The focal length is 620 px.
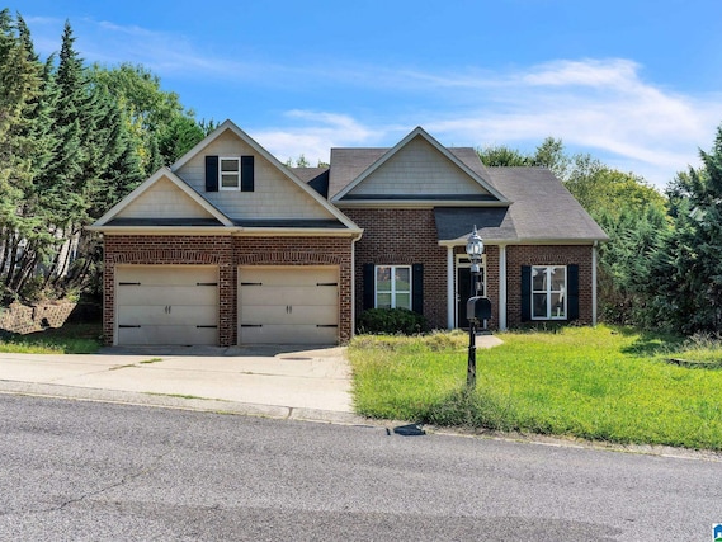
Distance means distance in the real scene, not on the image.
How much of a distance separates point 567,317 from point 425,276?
17.0 feet

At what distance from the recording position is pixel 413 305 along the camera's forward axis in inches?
809

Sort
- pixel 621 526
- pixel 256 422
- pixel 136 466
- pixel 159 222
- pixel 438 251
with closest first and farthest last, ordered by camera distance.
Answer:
pixel 621 526 < pixel 136 466 < pixel 256 422 < pixel 159 222 < pixel 438 251

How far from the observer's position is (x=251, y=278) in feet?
56.0

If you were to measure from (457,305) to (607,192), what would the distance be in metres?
36.8

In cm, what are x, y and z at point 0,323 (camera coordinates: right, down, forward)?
(-1312, 189, 2232)

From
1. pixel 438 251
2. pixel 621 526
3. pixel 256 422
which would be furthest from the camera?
pixel 438 251

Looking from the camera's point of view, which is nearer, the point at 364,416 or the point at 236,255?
the point at 364,416

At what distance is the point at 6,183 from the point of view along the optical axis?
1798 centimetres

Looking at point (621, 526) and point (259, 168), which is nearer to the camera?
point (621, 526)

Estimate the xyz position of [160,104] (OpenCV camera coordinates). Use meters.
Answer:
(-19.81, -16.43, 60.78)

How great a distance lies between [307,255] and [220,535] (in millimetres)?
12493

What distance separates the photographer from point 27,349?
578 inches

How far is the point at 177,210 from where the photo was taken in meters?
16.5

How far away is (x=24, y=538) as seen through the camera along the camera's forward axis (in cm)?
431

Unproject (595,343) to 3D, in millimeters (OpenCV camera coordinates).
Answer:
(6510, 2005, 17200)

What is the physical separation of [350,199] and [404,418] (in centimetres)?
1310

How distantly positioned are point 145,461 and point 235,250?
36.1 ft

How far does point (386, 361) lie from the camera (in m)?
13.0

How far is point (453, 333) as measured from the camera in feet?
58.5

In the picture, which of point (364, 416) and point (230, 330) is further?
point (230, 330)

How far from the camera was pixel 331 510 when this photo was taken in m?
5.07

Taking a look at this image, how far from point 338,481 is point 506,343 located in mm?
11740
